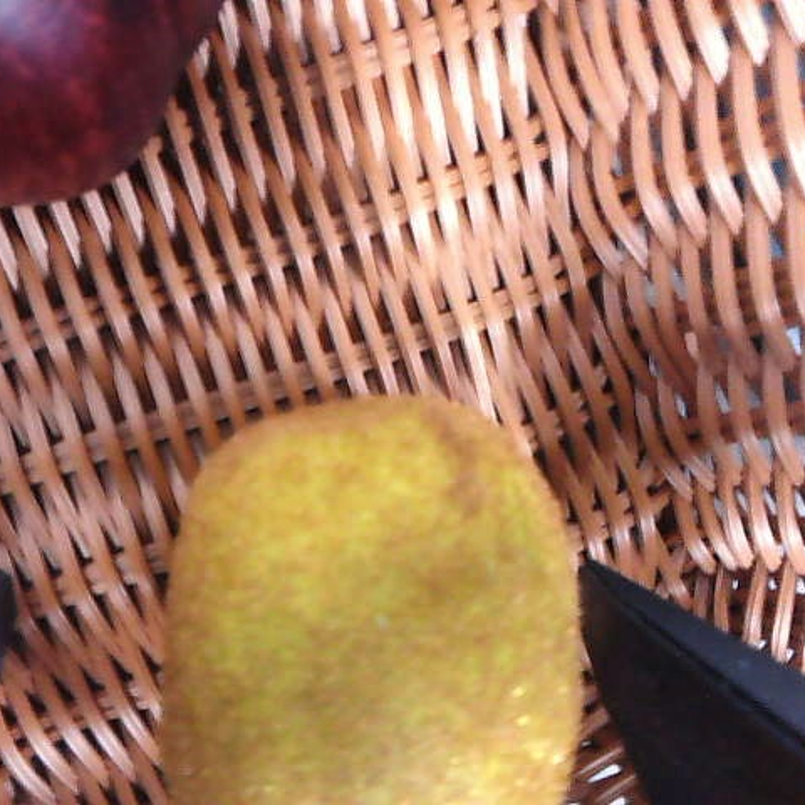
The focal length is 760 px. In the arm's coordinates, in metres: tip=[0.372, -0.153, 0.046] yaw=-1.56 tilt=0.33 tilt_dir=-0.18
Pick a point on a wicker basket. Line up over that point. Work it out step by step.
Wicker basket: at (337, 250)
Where the gripper would land: (303, 585)
Offset right in the picture ≈ 0.008 m
Offset up in the picture ≈ 0.056 m
Picture right, in the arm's axes = (cos(yaw), sin(yaw)) = (cos(-1.56), sin(-1.56)) = (0.011, -1.000)
Picture up, in the arm's axes = (-sin(yaw), cos(yaw)) = (1.000, 0.011)
Move = offset right × picture right + offset up × picture up = 0.008 × (0.011, -1.000) + 0.056 × (1.000, 0.011) = (0.056, -0.007) m
New position = tip + move = (0.372, -0.153) + (0.056, -0.007) = (0.428, -0.160) m
Length of the move = √(0.056² + (-0.007)²) = 0.056 m
Lined up to begin with (within 0.02 m)? 0.056 ≥ 0.02, so no
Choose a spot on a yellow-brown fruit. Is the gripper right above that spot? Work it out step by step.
Yellow-brown fruit: at (369, 602)
Where the gripper would land: (303, 585)
Offset right in the picture ≈ 0.005 m
Offset up in the picture ≈ 0.007 m, after correcting for the viewing angle (in raw pixels, the point is below the landing spot)
Picture right, in the arm's axes = (cos(yaw), sin(yaw)) = (cos(-1.56), sin(-1.56)) = (0.011, -1.000)
Picture up, in the arm's axes = (-sin(yaw), cos(yaw)) = (1.000, 0.011)
Move = offset right × picture right + offset up × picture up = 0.005 × (0.011, -1.000) + 0.007 × (1.000, 0.011) = (0.007, -0.005) m
New position = tip + move = (0.372, -0.153) + (0.007, -0.005) = (0.379, -0.158) m
Length of the move = √(0.007² + (-0.005)²) = 0.009 m
Lined up (within 0.02 m)? 0.009 < 0.02, so yes
